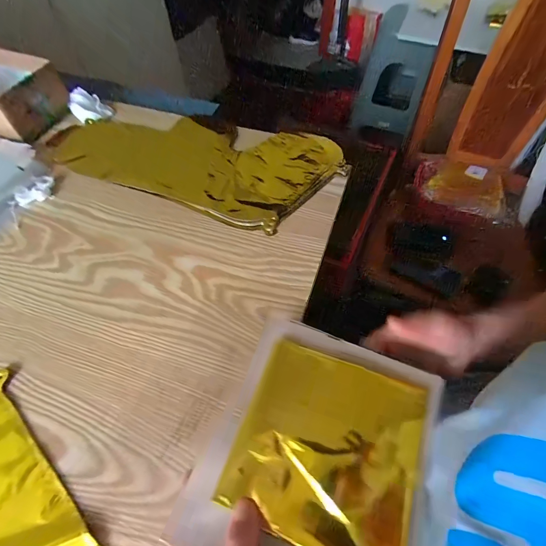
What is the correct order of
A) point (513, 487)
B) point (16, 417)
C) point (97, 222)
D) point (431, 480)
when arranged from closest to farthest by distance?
point (513, 487), point (431, 480), point (16, 417), point (97, 222)

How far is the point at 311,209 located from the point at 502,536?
0.365m

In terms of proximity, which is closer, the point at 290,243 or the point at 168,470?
the point at 168,470

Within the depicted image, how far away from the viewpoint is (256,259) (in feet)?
1.278

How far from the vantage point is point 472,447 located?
0.618 ft

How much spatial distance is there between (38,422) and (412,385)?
344 millimetres

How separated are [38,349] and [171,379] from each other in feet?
0.492

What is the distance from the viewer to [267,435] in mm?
239

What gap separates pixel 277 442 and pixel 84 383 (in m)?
0.206

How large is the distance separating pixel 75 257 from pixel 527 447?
470 mm

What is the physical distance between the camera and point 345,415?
0.254m

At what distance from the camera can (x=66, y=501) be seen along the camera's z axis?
0.837ft

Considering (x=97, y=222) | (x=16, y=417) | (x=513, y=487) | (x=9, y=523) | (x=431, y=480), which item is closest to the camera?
(x=513, y=487)

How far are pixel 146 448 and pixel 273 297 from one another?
190 millimetres

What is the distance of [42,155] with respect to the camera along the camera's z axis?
1.597 feet

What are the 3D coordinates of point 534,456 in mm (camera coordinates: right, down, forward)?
(141, 99, 159)

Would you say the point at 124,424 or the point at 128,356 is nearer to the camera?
the point at 124,424

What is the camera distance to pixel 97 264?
1.294 feet

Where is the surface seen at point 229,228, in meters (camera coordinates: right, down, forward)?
(-0.056, -0.058, 0.417)

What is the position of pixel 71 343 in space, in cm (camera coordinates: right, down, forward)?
(-21.4, 7.6, 33.7)

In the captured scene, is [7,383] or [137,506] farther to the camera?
[7,383]

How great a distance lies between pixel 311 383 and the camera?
0.268 m

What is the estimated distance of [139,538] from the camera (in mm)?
240
